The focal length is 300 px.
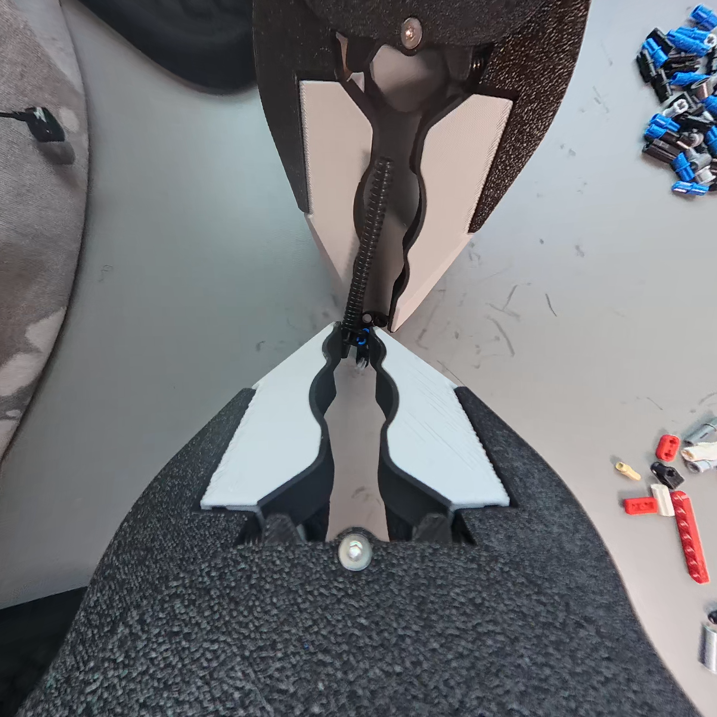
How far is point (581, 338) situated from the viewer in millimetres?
177

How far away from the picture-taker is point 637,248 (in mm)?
176

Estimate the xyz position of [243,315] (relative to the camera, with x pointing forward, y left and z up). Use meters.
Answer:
(0.174, 0.066, 0.025)

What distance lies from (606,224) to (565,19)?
132 mm

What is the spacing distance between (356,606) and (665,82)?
0.933 feet

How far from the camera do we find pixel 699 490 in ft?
0.591

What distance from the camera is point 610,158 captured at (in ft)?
0.571

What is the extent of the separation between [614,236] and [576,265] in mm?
28

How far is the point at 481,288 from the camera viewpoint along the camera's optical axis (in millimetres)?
176

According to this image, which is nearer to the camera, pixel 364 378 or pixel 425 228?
pixel 425 228

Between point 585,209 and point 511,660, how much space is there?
21.6 centimetres

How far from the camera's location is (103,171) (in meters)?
0.169

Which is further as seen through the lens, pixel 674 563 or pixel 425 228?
pixel 674 563

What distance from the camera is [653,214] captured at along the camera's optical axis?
17.5 centimetres

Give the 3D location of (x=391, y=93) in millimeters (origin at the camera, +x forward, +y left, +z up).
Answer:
(111, -12, 98)

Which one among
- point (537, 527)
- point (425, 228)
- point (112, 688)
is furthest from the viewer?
point (425, 228)

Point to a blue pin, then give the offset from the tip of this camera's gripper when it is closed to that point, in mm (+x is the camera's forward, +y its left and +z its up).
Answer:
(360, 341), offset (-3, -1, -6)

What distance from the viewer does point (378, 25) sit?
0.081 metres
